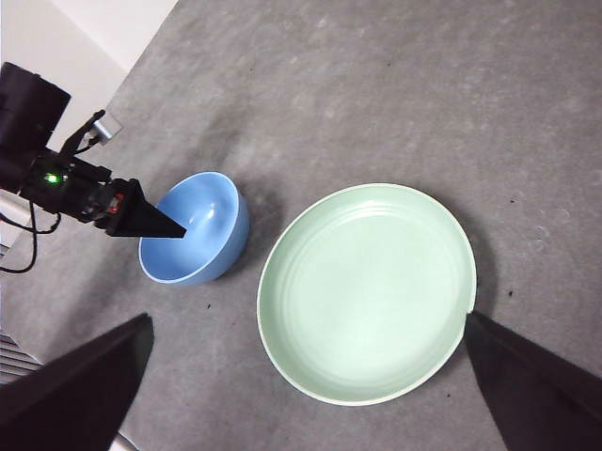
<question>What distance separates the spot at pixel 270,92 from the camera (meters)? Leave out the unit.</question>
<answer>0.598</answer>
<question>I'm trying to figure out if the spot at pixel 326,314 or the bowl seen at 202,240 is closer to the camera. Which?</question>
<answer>spot at pixel 326,314</answer>
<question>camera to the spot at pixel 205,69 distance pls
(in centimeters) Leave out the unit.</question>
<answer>71.3</answer>
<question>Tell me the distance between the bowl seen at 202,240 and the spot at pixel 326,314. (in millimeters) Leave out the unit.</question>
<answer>200</answer>
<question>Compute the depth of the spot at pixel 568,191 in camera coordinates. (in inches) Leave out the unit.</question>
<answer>13.6</answer>
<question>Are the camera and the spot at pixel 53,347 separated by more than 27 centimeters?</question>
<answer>yes</answer>
